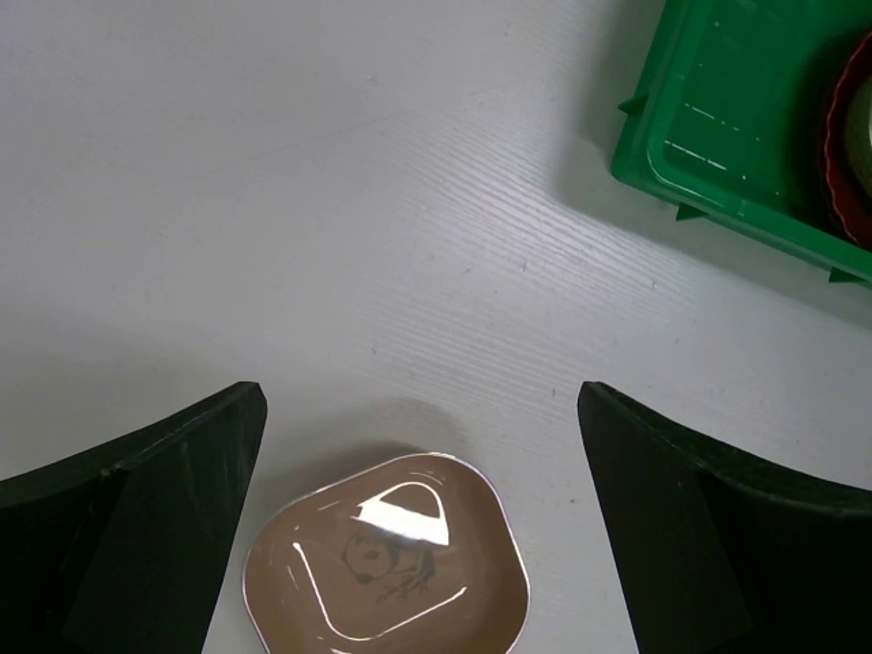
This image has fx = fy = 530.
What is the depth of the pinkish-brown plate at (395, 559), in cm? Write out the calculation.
Actual size ≈ 15.8 cm
Edge pixels: (250, 553), (518, 553)
Apparent size = 518 − 250 = 268 px
Depth = focal length × actual size / apparent size = 530 × 15.8 / 268 = 31.2 cm
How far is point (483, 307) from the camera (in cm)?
31.2
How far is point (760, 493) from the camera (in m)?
0.071
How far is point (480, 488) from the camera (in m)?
0.320
